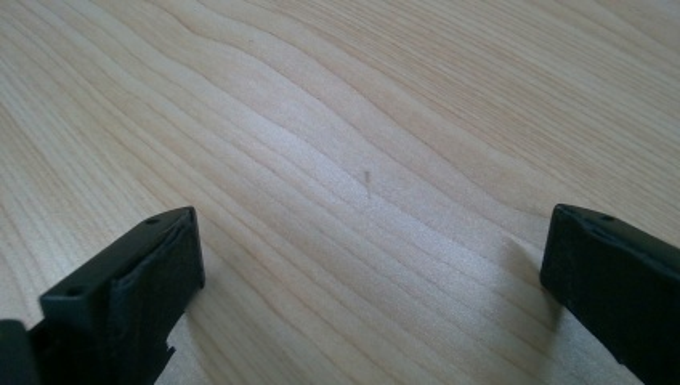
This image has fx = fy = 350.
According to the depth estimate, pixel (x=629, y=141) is 11.7 centimetres from the camera.
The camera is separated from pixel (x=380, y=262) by 9.8 centimetres.
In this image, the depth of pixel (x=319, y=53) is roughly 13.4 centimetres.
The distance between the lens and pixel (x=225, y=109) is 12.2 centimetres.
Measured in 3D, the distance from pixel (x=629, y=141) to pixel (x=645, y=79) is 3.3 centimetres.
